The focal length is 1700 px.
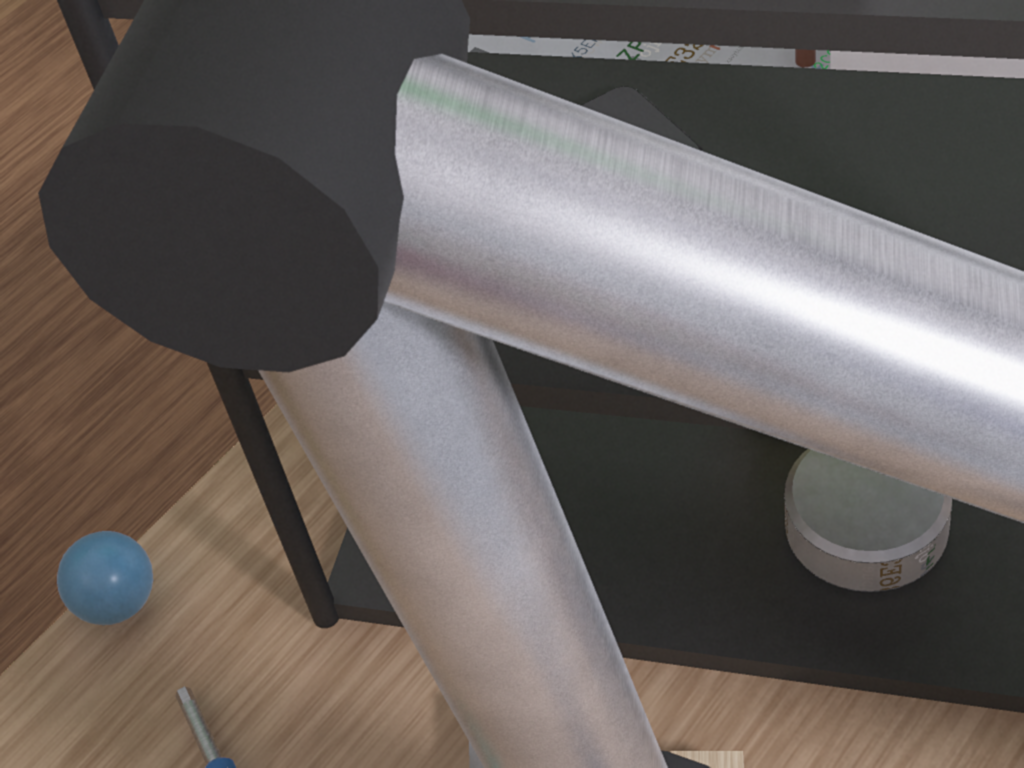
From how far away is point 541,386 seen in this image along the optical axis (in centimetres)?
72.9

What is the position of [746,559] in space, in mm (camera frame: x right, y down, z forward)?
(125, 93, 901)

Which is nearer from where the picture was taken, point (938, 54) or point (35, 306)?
point (938, 54)

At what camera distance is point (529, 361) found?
2.423 ft

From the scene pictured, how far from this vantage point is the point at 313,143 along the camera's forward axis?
0.329 meters

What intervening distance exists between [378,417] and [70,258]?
0.083 metres

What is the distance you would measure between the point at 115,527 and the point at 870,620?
0.727m

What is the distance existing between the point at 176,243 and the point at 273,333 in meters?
0.030

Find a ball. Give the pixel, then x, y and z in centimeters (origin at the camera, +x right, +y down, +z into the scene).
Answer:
(105, 578), at (-21.8, 10.4, 91.2)

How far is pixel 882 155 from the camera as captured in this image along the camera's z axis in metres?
0.792

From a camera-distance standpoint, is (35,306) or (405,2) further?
(35,306)

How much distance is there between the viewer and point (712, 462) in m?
0.945

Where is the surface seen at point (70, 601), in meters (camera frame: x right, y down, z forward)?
(-0.239, 0.118, 0.918)

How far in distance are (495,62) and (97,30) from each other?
0.293 metres

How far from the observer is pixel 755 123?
2.683 feet

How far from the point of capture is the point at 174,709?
2.974 feet

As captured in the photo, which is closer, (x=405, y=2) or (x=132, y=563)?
(x=405, y=2)

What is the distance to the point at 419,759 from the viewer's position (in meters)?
0.867
